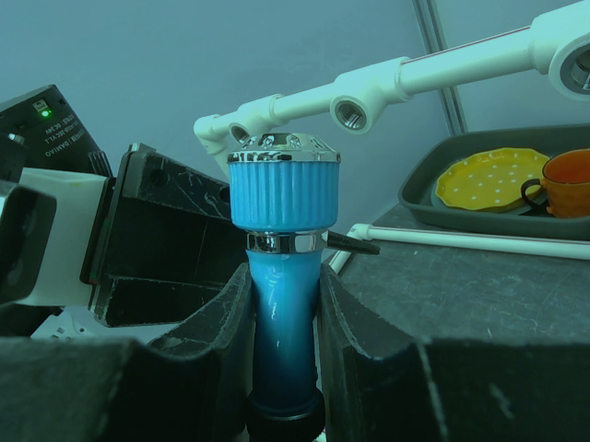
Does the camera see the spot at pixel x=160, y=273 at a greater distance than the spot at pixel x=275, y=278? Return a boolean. true
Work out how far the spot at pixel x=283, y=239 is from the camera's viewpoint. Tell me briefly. 11.2 cm.
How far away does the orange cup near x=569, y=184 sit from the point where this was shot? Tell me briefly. That's 50.5 cm.
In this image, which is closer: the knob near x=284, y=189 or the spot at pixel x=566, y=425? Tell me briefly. The spot at pixel x=566, y=425, by the look of it.
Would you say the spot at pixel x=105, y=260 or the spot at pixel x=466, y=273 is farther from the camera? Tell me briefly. My answer is the spot at pixel x=466, y=273.
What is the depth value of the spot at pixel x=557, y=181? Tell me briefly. That's 51.9 cm.
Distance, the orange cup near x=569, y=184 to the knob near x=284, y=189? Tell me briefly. That's roughly 56.2 cm.
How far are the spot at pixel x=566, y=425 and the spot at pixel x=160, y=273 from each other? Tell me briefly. Around 15.7 cm.
